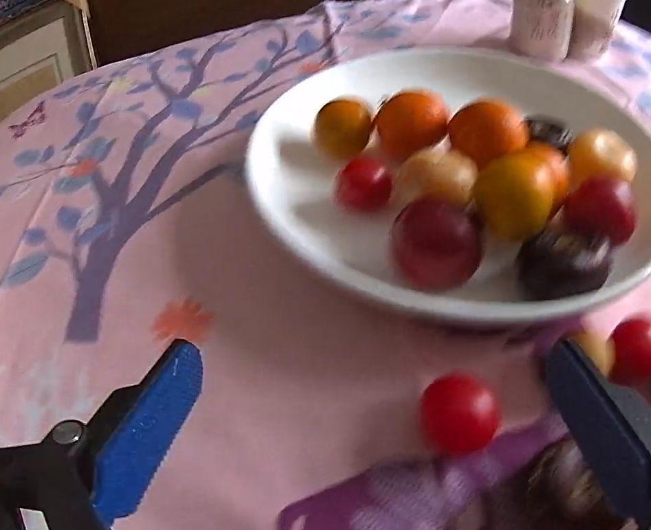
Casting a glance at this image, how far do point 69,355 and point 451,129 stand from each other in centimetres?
24.0

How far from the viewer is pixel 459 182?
19.1cm

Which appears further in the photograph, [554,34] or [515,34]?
[515,34]

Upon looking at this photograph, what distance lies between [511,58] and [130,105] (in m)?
0.353

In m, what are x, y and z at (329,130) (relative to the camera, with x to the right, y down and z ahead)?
(0.002, -0.077, 0.236)

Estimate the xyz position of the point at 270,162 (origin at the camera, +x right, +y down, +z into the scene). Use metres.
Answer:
(-0.032, -0.057, 0.231)

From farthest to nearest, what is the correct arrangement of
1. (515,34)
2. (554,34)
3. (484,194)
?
(515,34)
(554,34)
(484,194)

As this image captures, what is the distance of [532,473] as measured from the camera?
0.131 metres

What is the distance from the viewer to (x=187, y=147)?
301 millimetres

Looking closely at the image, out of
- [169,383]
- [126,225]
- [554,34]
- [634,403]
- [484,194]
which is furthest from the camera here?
[554,34]

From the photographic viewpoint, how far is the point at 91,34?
33.46 inches

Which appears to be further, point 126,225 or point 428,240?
point 126,225

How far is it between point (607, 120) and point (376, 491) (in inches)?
10.70

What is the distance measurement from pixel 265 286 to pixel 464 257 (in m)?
0.097

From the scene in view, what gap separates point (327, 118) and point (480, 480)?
0.663ft

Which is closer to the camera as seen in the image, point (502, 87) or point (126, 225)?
point (126, 225)

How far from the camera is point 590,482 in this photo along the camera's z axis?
10.5cm

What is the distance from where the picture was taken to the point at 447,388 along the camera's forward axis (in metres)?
0.141

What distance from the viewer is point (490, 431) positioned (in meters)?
0.134

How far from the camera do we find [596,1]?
0.296m

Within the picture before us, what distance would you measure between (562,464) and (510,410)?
0.038 metres

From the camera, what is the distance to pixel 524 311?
140 mm

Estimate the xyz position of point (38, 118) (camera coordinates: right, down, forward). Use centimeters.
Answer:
(-34.6, -15.9, 39.6)
